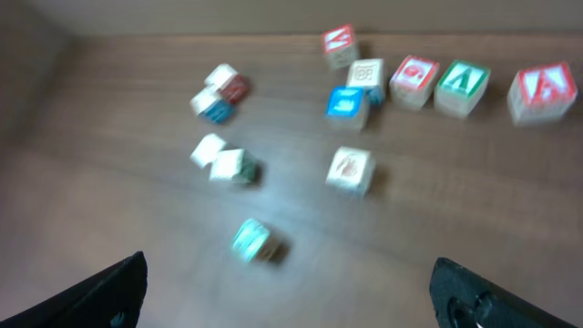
Is the bird-marked cube seen at (543, 89) less or more of a hazard to an arm working on the right side of the view than to one on the left?
=> more
Seen by the camera, which item is not farther left, the green-faced cube seen at (256, 242) or the bird-marked cube seen at (543, 89)?
=> the bird-marked cube
Sorting objects by depth in ascending order, with depth measured from the camera, which comes first, the red-faced cube seen at (225, 80) or the bird-marked cube seen at (543, 89)?
=> the bird-marked cube
Considering only the bird-marked cube seen at (543, 89) and the red-faced cube seen at (225, 80), is the red-faced cube seen at (225, 80) in the background or the foreground?
=> the background
In a NumPy image array indexed as img[row, col] with row 0 at the top, is the row index of the green-faced cube seen at (256, 242) larger than that of the bird-marked cube seen at (543, 89)?
=> yes
